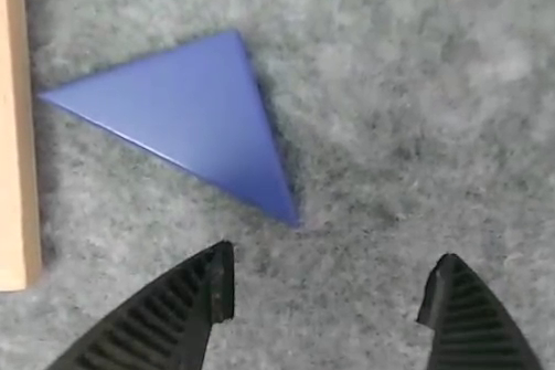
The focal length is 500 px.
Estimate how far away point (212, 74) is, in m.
0.116
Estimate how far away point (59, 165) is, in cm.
12.7
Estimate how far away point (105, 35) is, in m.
0.122
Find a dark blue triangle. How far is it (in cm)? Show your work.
Pixel: (184, 117)
Opposite edges: (168, 160), (234, 31)
Apparent size = √((234 − 168)² + (160 − 31)²) = 145 px
Real size ≈ 3.4 cm
Depth = focal length × real size / apparent size = 500 × 3.4 / 145 = 11.7 cm
